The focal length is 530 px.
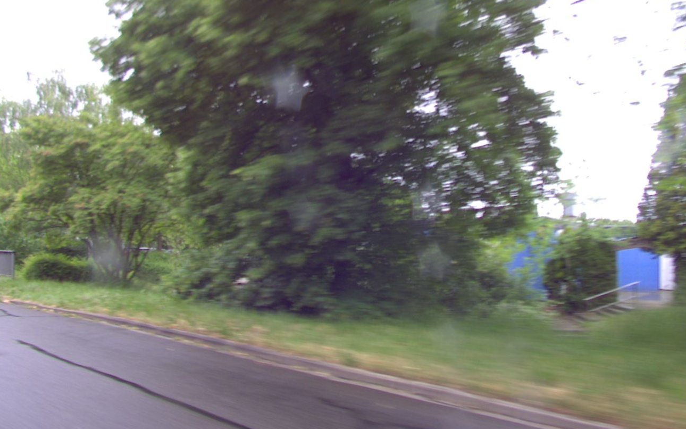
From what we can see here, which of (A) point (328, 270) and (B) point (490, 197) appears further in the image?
(B) point (490, 197)

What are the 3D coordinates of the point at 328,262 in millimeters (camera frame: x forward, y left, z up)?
(10044, 261, -889)

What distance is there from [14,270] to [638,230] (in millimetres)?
25080

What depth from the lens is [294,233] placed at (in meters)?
8.97

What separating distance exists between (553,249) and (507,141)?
9.64 metres

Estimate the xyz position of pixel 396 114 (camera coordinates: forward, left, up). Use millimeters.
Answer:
(8273, -841, 1503)

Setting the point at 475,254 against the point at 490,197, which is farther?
the point at 490,197

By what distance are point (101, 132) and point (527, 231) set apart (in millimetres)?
13028

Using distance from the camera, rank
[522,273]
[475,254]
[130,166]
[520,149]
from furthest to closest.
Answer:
[522,273], [130,166], [520,149], [475,254]

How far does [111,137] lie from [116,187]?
2213 mm

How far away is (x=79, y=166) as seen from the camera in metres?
18.1

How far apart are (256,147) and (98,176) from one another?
688 cm

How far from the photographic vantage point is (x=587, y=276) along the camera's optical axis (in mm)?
22675

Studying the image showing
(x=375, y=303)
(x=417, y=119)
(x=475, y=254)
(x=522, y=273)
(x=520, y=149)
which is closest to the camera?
(x=417, y=119)

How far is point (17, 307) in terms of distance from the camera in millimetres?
12557

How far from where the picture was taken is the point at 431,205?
11.9m

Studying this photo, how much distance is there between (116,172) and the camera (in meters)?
17.1

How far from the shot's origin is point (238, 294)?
11124 millimetres

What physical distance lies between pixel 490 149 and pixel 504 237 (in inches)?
134

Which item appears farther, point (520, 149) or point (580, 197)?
point (580, 197)

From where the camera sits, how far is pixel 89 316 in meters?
10.6

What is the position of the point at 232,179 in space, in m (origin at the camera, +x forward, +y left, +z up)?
(11.64, 2.41, 0.73)

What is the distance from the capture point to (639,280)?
1131 inches
